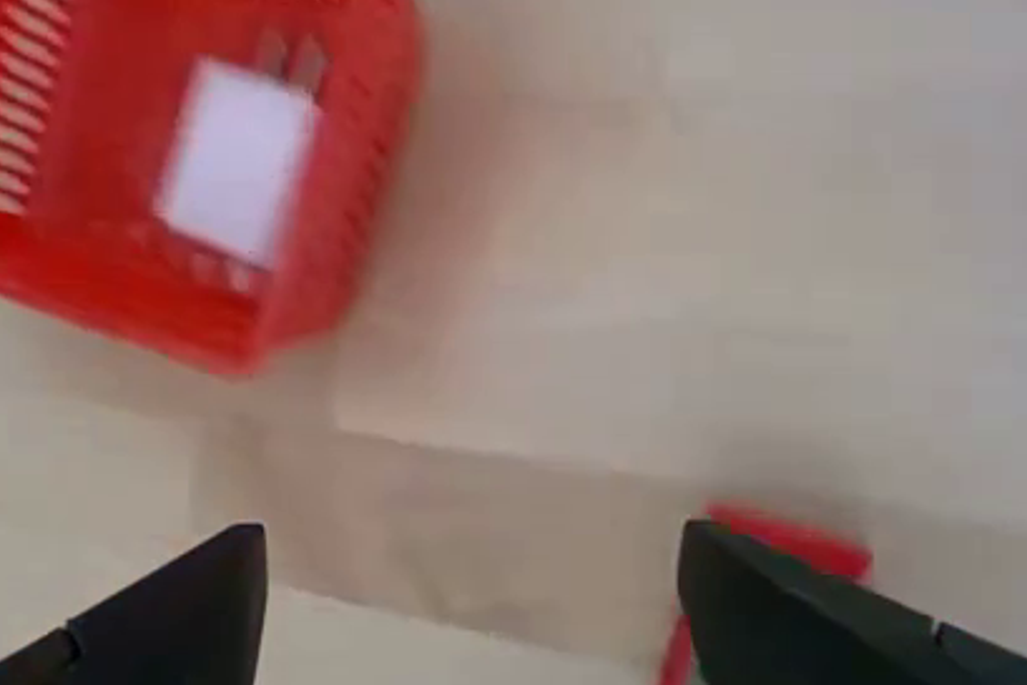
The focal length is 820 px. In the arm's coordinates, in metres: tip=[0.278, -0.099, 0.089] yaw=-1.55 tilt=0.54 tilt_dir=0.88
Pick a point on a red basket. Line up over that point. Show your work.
Red basket: at (33, 63)
Going straight down, the gripper lands at: (623, 490)
Gap right in the image ~ -0.181 m
Gap up in the image ~ 0.131 m
Image right, in the arm's axes = (cos(yaw), sin(yaw)) = (cos(-1.55), sin(-1.55)) = (0.021, -1.000)
Image up, in the arm's axes = (-sin(yaw), cos(yaw)) = (1.000, 0.021)
Move = gap right * image right + gap up * image up = -0.181 * (0.021, -1.000) + 0.131 * (1.000, 0.021) = (0.127, 0.184) m
Goal = tip + move = (0.278, -0.099) + (0.127, 0.184) = (0.405, 0.085) m
Distance to move = sqrt(0.127**2 + 0.184**2) = 0.224 m
Lined up already (within 0.02 m)? 0.224 >= 0.02, so no
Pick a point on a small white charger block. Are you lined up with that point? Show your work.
Small white charger block: at (249, 119)
Going straight down, the gripper lands at: (623, 490)
Gap right in the image ~ -0.089 m
Gap up in the image ~ 0.095 m
Image right, in the arm's axes = (cos(yaw), sin(yaw)) = (cos(-1.55), sin(-1.55)) = (0.021, -1.000)
Image up, in the arm's axes = (-sin(yaw), cos(yaw)) = (1.000, 0.021)
Move = gap right * image right + gap up * image up = -0.089 * (0.021, -1.000) + 0.095 * (1.000, 0.021) = (0.093, 0.091) m
Goal = tip + move = (0.278, -0.099) + (0.093, 0.091) = (0.371, -0.008) m
Distance to move = sqrt(0.093**2 + 0.091**2) = 0.130 m
Lined up (within 0.02 m)? 0.130 >= 0.02, so no
